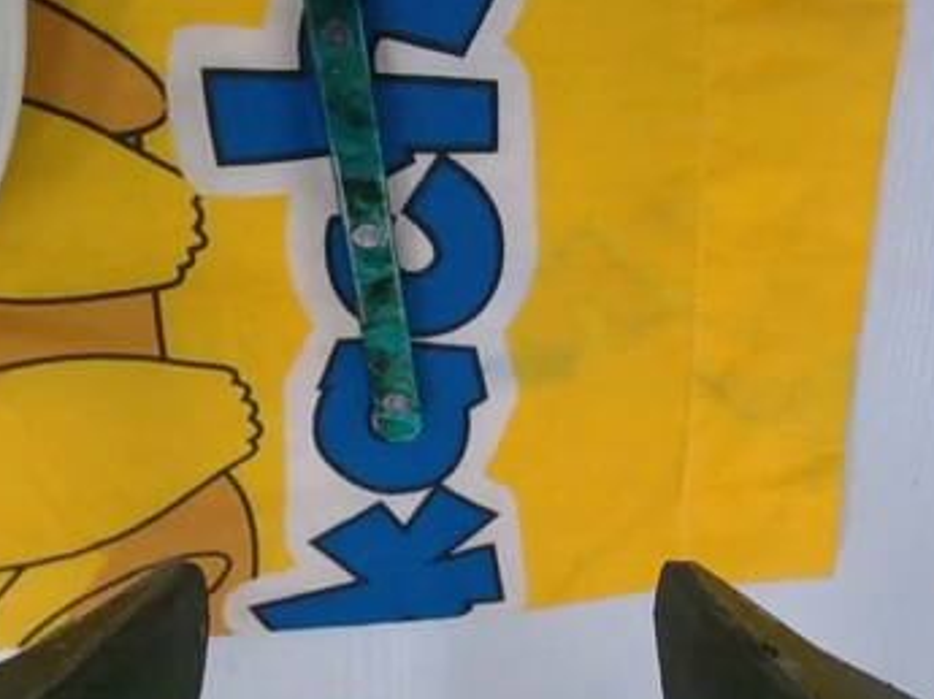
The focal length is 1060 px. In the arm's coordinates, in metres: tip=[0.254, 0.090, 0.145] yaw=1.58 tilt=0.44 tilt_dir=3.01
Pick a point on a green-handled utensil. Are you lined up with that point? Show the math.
Green-handled utensil: at (369, 204)
Where the gripper would land: (401, 295)
Offset right in the image ≈ -0.008 m
Offset up in the image ≈ 0.023 m
Image right, in the arm's axes = (cos(yaw), sin(yaw)) = (cos(1.58), sin(1.58)) = (-0.009, 1.000)
Image up, in the arm's axes = (-sin(yaw), cos(yaw)) = (-1.000, -0.009)
Move = offset right × image right + offset up × image up = -0.008 × (-0.009, 1.000) + 0.023 × (-1.000, -0.009) = (-0.023, -0.008) m
Target = tip + move = (0.254, 0.090) + (-0.023, -0.008) = (0.231, 0.082) m
Distance to move = √((-0.023)² + (-0.008)²) = 0.024 m
Lined up (within 0.02 m)? 0.024 ≥ 0.02, so no
